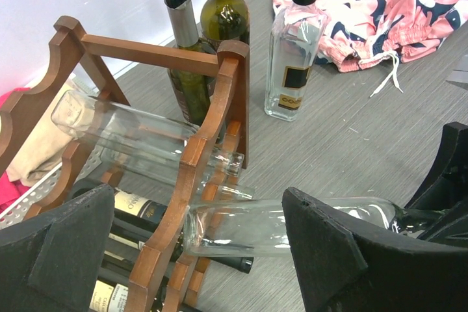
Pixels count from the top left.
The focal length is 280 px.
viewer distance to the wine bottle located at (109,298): 0.360 meters.
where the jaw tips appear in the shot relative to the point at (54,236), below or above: Above.
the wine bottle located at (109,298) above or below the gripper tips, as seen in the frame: Below.
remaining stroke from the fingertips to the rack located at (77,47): 0.241 meters.
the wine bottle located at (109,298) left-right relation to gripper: Left.
